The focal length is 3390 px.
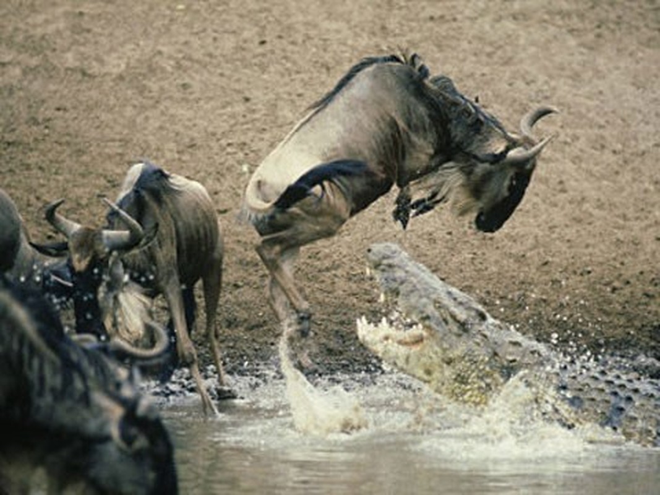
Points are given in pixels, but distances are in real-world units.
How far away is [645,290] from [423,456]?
9505mm

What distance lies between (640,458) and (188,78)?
693 inches

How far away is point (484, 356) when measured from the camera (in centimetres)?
1791

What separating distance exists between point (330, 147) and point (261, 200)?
77cm

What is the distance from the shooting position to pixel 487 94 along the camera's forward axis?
32375 mm

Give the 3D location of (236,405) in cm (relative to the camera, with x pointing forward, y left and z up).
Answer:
(2053, 57, -96)

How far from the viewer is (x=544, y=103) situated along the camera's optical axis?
32.5 m

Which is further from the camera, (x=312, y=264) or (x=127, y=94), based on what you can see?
(x=127, y=94)

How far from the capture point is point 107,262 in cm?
1923

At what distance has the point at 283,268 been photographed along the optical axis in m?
20.1

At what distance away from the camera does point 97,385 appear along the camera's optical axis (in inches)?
369

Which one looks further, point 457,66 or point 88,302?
point 457,66

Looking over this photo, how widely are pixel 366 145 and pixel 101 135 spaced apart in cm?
1001

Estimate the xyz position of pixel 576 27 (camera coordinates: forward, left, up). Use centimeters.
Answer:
(3594, -262, 233)

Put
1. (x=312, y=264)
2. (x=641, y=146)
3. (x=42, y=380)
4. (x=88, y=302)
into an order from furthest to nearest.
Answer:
(x=641, y=146)
(x=312, y=264)
(x=88, y=302)
(x=42, y=380)

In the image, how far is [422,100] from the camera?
69.8 feet

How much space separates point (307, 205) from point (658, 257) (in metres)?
6.96

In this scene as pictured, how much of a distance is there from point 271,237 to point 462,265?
260 inches

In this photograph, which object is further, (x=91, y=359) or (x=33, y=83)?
(x=33, y=83)

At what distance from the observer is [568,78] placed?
3384 centimetres

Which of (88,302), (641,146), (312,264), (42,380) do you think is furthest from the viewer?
(641,146)

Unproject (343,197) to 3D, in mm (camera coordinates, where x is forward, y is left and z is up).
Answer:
(20547, -83, 302)

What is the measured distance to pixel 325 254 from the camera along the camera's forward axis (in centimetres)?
2664
